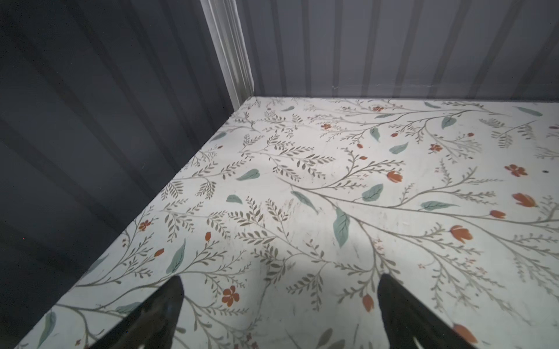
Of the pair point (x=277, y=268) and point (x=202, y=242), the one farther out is point (x=202, y=242).
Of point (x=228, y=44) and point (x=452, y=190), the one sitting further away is point (x=228, y=44).
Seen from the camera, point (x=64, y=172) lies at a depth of 209 mm.
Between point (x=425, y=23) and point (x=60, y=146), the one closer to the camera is point (x=60, y=146).
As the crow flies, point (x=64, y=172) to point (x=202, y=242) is 165 mm.
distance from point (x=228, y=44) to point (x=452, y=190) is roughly 430 mm
